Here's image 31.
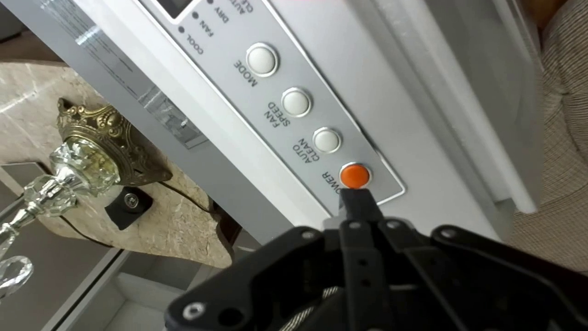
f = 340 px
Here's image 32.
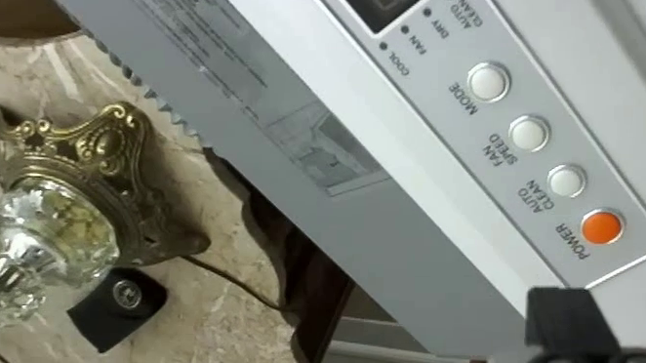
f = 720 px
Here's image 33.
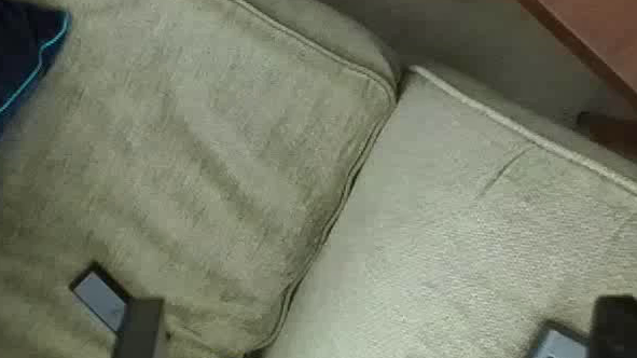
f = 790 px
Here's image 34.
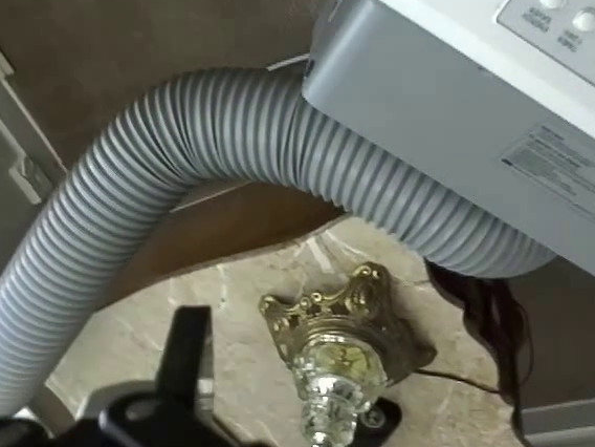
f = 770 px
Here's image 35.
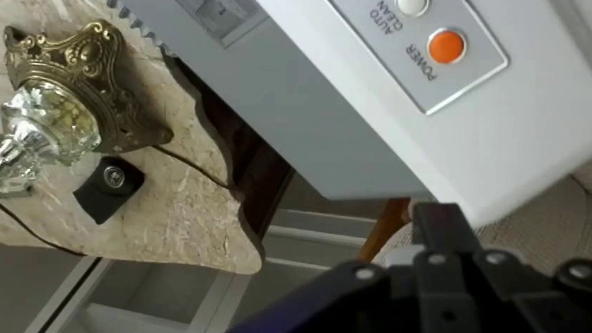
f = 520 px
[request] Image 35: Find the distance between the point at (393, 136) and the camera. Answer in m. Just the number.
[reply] 0.260
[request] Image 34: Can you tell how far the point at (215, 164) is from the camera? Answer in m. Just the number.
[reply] 0.854
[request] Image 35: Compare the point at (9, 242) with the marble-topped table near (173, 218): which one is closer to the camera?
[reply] marble-topped table near (173, 218)
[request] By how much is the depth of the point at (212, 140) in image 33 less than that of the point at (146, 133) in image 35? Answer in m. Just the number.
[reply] 0.124
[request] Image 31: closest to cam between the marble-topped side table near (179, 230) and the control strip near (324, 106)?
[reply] control strip
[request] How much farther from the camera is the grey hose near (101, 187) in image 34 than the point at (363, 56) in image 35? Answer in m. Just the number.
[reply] 0.651
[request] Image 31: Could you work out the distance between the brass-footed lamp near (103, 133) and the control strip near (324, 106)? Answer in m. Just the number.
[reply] 0.526
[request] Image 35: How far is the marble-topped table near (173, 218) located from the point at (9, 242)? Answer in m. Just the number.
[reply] 0.474
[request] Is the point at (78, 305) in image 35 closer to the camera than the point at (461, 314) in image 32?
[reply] nope
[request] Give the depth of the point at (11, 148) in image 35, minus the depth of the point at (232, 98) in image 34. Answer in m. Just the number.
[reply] -0.211
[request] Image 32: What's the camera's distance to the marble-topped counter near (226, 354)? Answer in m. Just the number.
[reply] 0.908
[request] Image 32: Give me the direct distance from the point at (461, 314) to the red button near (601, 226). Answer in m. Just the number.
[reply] 0.131
